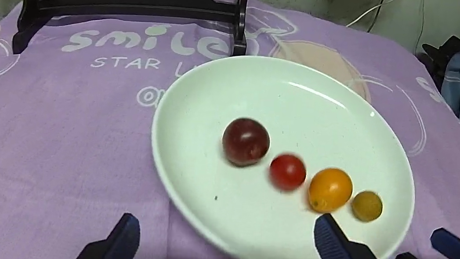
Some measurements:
I'm curious how wide the small red tomato at (x=287, y=171) is. Measure in cm. Just the number.
2.9
distance the small red tomato at (x=287, y=171) and the black stand at (x=41, y=5)
Measure in cm. Just the number.
44.5
